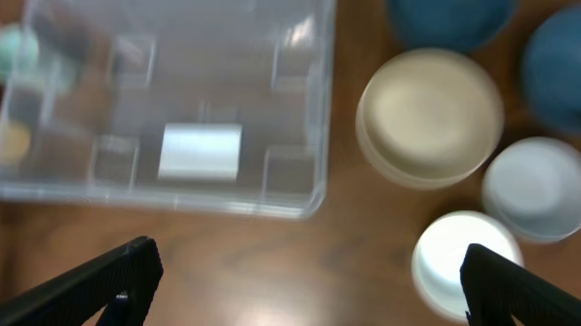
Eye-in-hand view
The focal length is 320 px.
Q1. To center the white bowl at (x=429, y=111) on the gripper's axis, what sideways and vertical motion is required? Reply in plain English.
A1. The in-plane displacement from the gripper axis to the white bowl at (x=429, y=111) amounts to 170 millimeters right and 62 millimeters down.

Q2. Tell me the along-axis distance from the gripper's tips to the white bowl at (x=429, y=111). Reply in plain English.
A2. The along-axis distance from the fingertips to the white bowl at (x=429, y=111) works out to 355 millimeters.

